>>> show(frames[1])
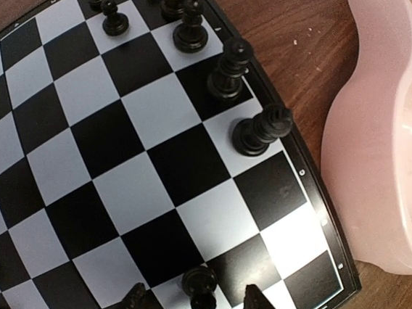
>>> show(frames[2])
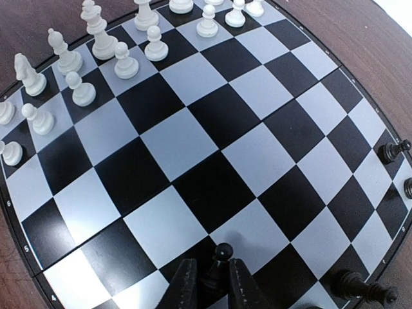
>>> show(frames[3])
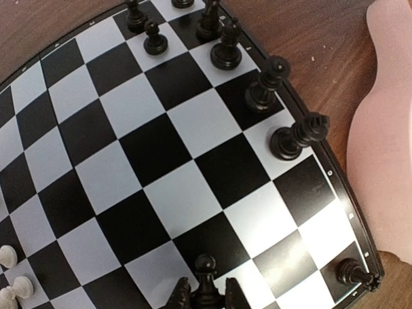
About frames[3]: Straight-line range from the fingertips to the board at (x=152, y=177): 6 centimetres.
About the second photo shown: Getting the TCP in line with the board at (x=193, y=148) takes 1 centimetre to the left and 4 centimetres up.
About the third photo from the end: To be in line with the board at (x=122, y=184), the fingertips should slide 4 centimetres to the left.
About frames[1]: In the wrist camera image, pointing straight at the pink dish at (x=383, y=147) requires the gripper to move up.
